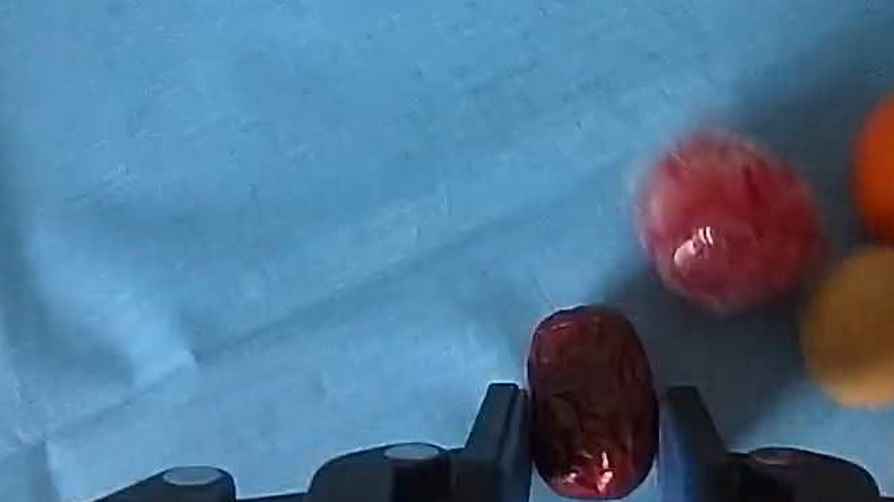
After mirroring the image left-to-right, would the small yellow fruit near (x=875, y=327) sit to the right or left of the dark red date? Left.
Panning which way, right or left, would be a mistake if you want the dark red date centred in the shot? Left.
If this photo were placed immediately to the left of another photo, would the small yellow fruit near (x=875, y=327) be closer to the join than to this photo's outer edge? Yes.
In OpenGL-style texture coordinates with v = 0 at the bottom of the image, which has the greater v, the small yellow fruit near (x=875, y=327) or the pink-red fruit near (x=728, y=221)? The pink-red fruit.
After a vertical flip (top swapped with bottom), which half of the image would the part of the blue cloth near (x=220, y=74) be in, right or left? Left.
